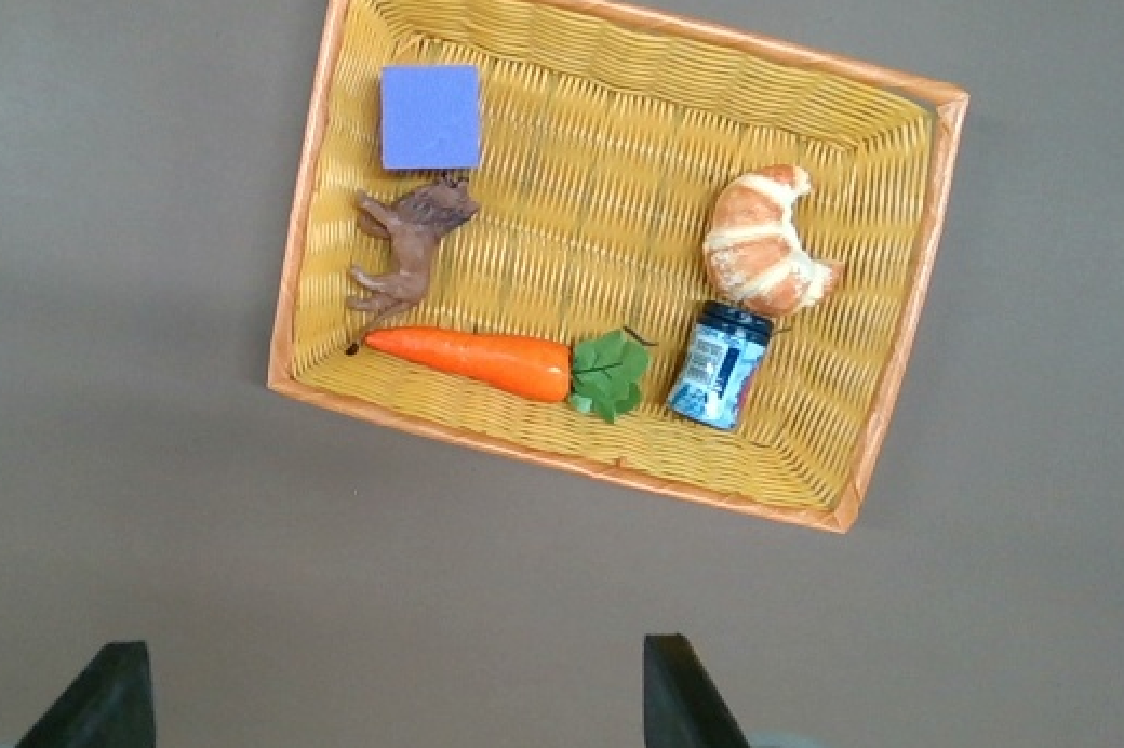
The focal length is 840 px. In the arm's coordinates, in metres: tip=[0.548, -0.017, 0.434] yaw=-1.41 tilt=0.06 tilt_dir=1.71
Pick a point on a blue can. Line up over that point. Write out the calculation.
Blue can: at (727, 346)
Going straight down, the gripper lands at: (472, 364)
Offset right in the picture ≈ 0.166 m
Offset up in the picture ≈ 0.013 m
Picture right, in the arm's axes = (cos(yaw), sin(yaw)) = (cos(-1.41), sin(-1.41)) = (0.160, -0.987)
Picture up, in the arm's axes = (-sin(yaw), cos(yaw)) = (0.987, 0.160)
Move = offset right × picture right + offset up × picture up = 0.166 × (0.160, -0.987) + 0.013 × (0.987, 0.160) = (0.039, -0.162) m
Goal = tip + move = (0.548, -0.017) + (0.039, -0.162) = (0.587, -0.179) m
Distance to move = √(0.039² + (-0.162)²) = 0.167 m
Lined up before the move (within 0.02 m)? 0.167 ≥ 0.02, so no
